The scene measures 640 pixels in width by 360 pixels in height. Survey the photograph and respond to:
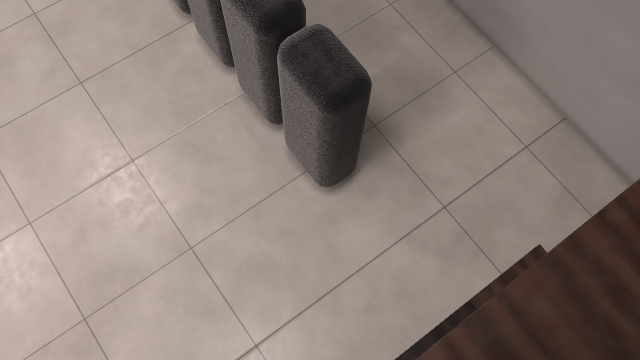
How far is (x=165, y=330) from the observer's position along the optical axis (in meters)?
2.262

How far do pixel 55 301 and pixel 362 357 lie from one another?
50.05 inches

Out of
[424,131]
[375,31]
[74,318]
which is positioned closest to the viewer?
[74,318]

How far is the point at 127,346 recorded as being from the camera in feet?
7.336

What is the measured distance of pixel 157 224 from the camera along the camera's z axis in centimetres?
242.6

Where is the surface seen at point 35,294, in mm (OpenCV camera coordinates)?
(-1169, 471, 2306)

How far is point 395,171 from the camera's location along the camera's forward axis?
2.538 metres

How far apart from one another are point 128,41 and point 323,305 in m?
1.606

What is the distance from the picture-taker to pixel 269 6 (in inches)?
75.18

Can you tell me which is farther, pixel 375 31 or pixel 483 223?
pixel 375 31

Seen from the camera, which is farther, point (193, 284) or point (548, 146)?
point (548, 146)

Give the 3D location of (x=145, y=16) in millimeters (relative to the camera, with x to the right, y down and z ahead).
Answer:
(-880, -825, 2830)

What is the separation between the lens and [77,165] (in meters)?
2.522

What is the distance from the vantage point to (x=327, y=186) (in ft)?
7.977

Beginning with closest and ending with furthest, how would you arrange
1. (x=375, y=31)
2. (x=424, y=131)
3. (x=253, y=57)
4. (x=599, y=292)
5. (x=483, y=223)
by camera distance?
(x=599, y=292) → (x=253, y=57) → (x=483, y=223) → (x=424, y=131) → (x=375, y=31)

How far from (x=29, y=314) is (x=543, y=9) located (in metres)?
2.481

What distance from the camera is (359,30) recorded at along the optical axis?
9.254 feet

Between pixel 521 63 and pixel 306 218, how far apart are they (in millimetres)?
1286

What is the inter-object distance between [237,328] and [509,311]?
1.527m

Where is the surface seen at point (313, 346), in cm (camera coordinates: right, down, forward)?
(-2.6, 66.7, 224.8)

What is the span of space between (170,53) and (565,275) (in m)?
2.267

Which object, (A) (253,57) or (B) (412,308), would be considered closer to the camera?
(A) (253,57)

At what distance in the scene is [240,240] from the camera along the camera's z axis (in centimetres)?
240.6
